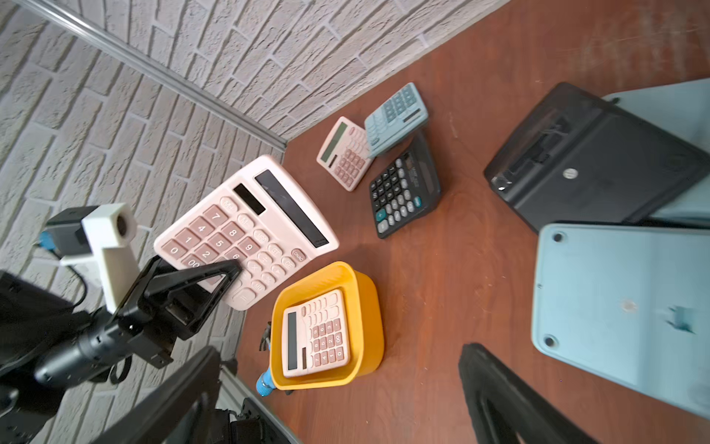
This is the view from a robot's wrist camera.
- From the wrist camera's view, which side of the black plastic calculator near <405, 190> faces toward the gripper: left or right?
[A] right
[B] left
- B
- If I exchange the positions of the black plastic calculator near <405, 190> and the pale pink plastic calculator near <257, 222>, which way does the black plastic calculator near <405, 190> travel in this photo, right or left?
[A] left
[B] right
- A
